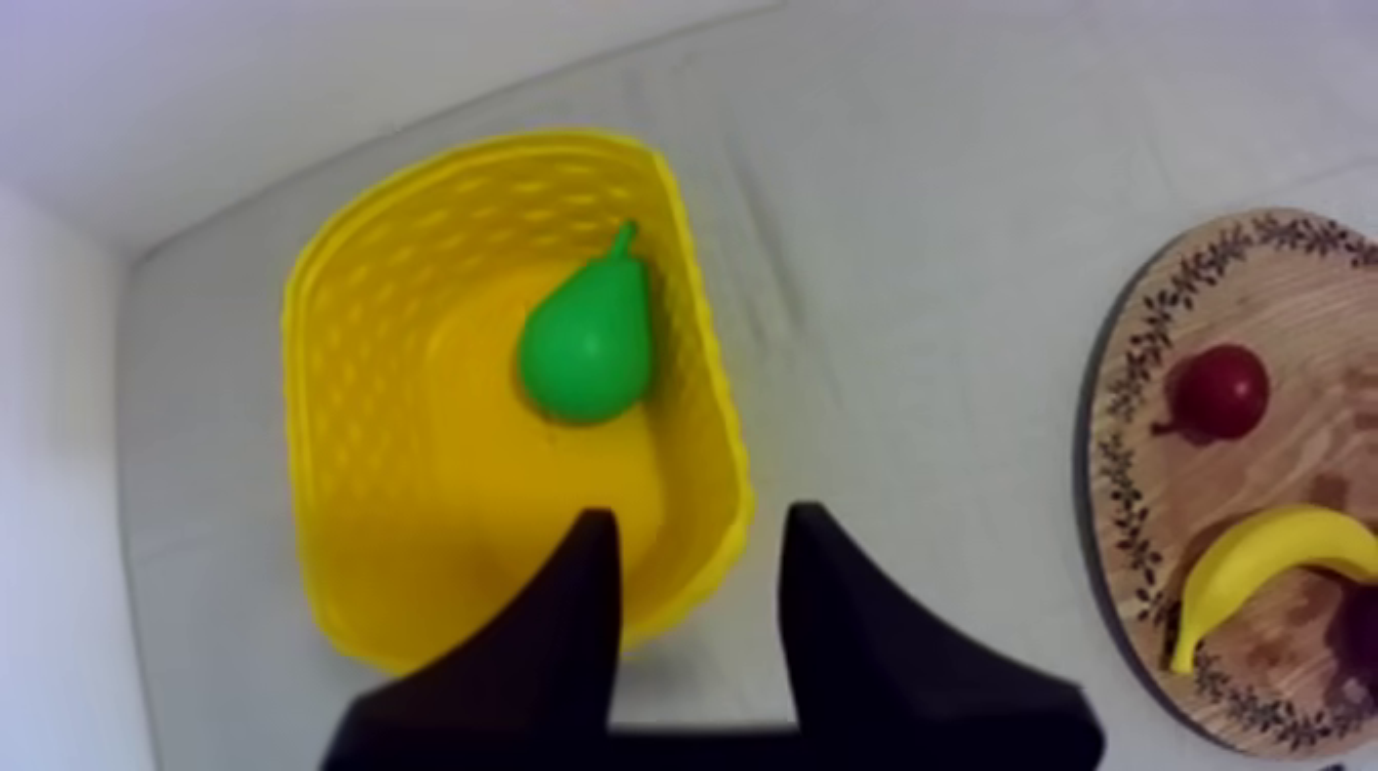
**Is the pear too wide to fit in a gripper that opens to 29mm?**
yes

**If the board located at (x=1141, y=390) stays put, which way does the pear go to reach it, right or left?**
right

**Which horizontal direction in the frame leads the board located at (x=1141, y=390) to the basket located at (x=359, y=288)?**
left

